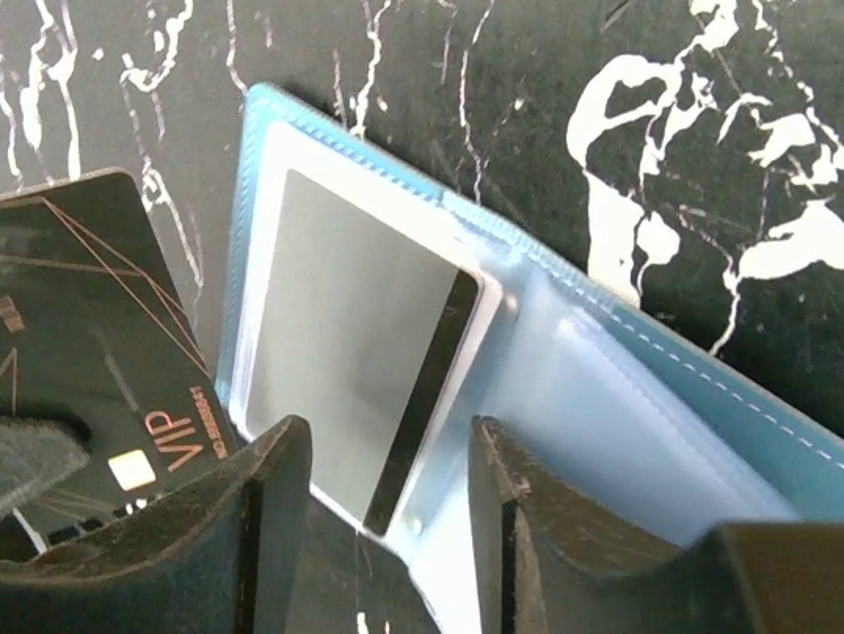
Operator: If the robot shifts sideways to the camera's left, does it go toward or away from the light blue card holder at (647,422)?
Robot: Away from.
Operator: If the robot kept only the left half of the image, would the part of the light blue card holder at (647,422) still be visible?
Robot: No.
